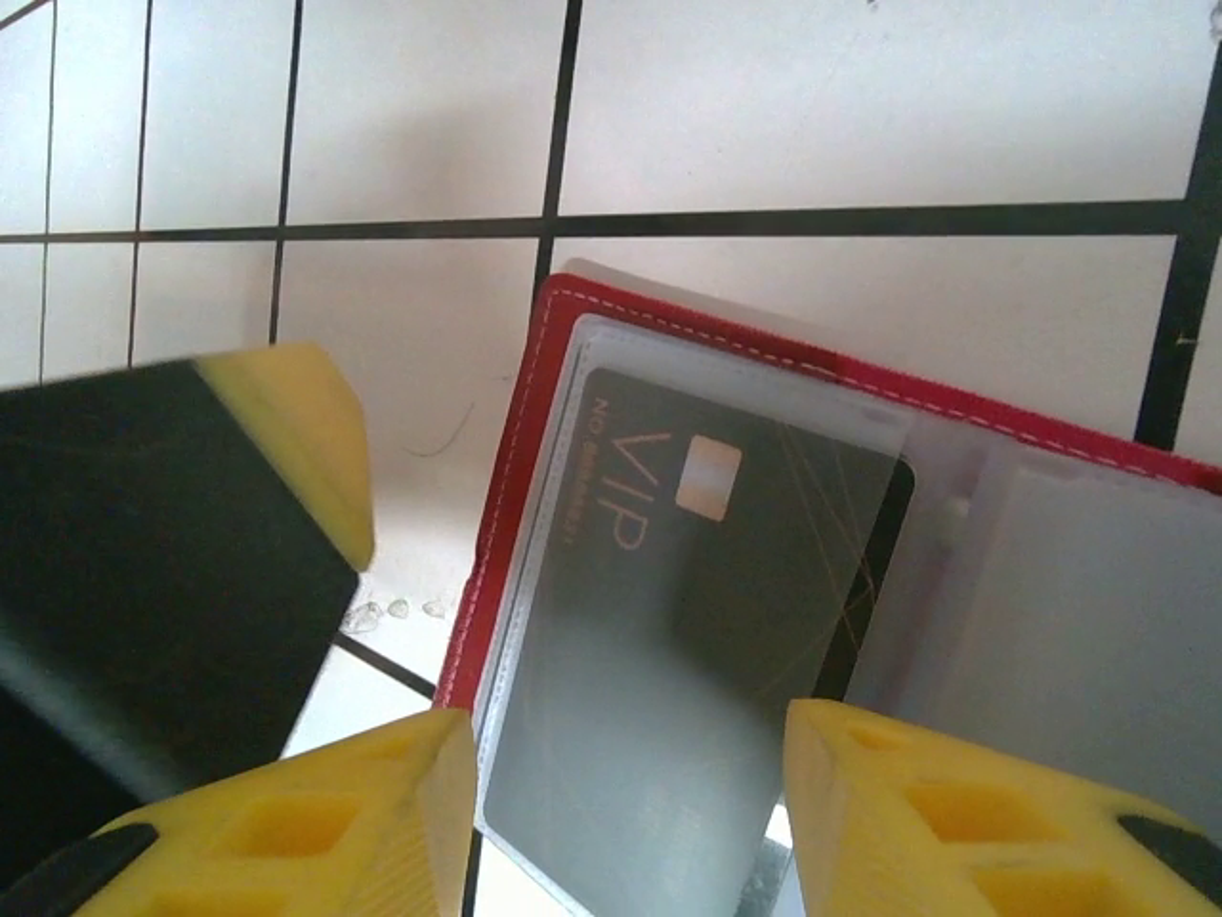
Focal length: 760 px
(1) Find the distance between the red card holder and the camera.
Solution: Looking through the camera, the red card holder is about 13.8 centimeters away.
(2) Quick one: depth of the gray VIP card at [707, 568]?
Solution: The photo places the gray VIP card at [707, 568] at a depth of 11.1 centimeters.
